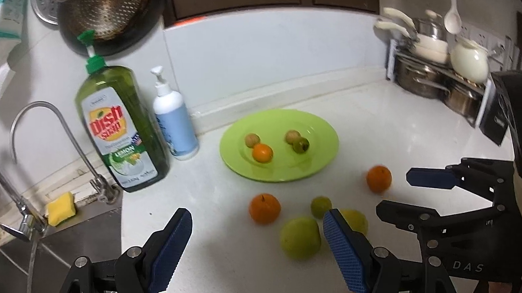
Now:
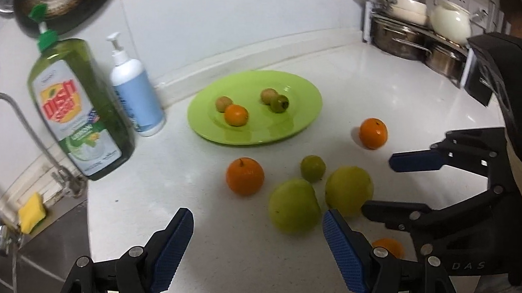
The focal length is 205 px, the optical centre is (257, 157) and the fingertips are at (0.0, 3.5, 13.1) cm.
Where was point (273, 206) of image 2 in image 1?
[284, 235]
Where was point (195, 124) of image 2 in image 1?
[225, 156]
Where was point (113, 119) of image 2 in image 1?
[152, 140]
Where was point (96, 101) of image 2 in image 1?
[138, 124]
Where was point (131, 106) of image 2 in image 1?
[170, 133]
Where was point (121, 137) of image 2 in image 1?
[157, 157]
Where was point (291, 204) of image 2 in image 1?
[298, 236]
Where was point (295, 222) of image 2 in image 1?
[300, 249]
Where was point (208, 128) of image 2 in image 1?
[237, 161]
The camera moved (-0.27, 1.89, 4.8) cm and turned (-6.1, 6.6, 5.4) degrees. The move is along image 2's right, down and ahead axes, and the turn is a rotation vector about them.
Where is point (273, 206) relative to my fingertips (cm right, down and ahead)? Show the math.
Match in image 1: (284, 235)
Lens distortion: small
Corrected for the turn = (284, 235) rotated by (6.1, -6.6, -5.4) degrees = (266, 209)
Shift in x = 266 - 273 = -7 px, too small to triangulate
Estimated depth ≈ 17.1 cm
Right of the camera = (x - centre x) * depth / focal length = (273 - 257) * 17.1 / 205 = 1.3 cm
Down from the camera = (y - centre y) * depth / focal length = (206 - 157) * 17.1 / 205 = 4.1 cm
Offset = (right, down, depth) - fingertips = (1.3, 4.1, 17.1) - (0.0, 3.5, 13.1) = (1.3, 0.6, 4.0) cm
If I closed now, would that point be between the fingertips? no
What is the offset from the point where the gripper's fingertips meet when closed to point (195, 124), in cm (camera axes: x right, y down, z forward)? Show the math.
Match in image 1: (225, 156)
Lens distortion: too large to triangulate
Estimated depth ≈ 29.8 cm
Right of the camera ≈ -9.4 cm
Down from the camera ≈ -5.0 cm
Offset = (right, down, depth) - fingertips = (-9.4, -5.0, 29.8) - (0.0, 3.5, 13.1) = (-9.4, -8.5, 16.7) cm
If I closed now, would that point be between the fingertips? no
